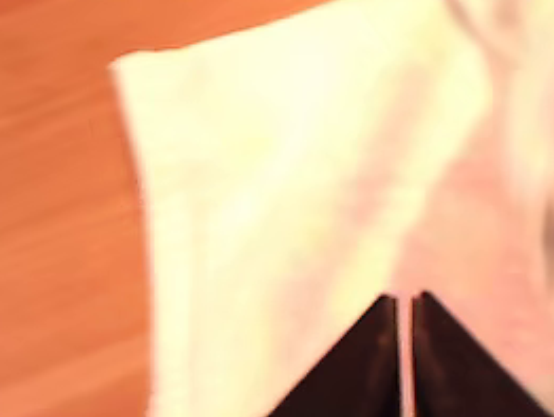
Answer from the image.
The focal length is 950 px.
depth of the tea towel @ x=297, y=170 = 13 inches
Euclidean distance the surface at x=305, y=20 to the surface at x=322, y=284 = 4 inches
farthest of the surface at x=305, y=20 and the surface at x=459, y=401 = The surface at x=305, y=20
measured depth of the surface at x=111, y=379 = 12 inches
